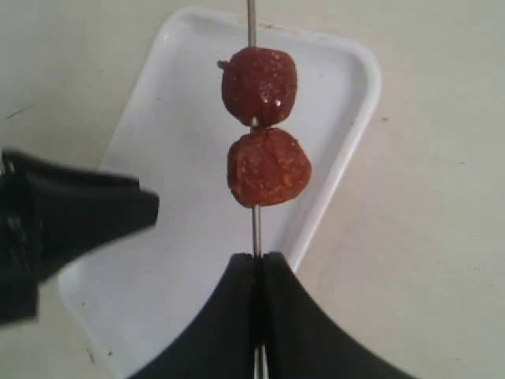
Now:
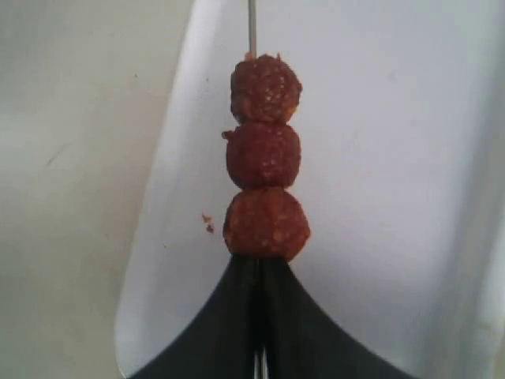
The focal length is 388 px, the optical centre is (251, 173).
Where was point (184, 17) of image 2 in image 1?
[152, 40]
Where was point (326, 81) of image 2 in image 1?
[235, 134]
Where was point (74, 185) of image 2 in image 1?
[34, 144]
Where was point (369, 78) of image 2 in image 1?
hidden
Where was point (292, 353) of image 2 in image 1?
on the gripper
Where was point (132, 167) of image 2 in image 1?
[89, 145]
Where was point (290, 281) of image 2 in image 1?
on the gripper
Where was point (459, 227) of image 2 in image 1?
[278, 243]
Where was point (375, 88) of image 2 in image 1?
hidden
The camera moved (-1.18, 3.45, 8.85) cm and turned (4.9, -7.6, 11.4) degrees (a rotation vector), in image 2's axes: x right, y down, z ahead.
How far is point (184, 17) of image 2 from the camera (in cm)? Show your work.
In image 1: (152, 40)
Lens distortion: small
With the camera's turn undone = (152, 40) rotated by (-4.9, 7.6, -11.4) degrees = (187, 95)
Shift in y = 95 − 17 = 78 px
Pixels from centre = 95 − 173 = -78 px
Depth = (focal length × move down − pixels from centre × move ahead) / shift = (388 × 3.45 − (-78) × 8.85) / 78 = (1338.6 − (-690.3)) / 78 = 2028.9 / 78 = 26.0 cm
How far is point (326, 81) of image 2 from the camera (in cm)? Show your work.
In image 1: (235, 134)
Lens distortion: small
With the camera's turn undone = (235, 134) rotated by (-4.9, 7.6, -11.4) degrees = (282, 166)
Shift in y = 166 − 81 = 85 px
Pixels from centre = 166 − 173 = -7 px
Depth = (focal length × move down − pixels from centre × move ahead) / shift = (388 × 3.45 − (-7) × 8.85) / 85 = (1338.6 − (-61.95)) / 85 = 1400.55 / 85 = 16.5 cm
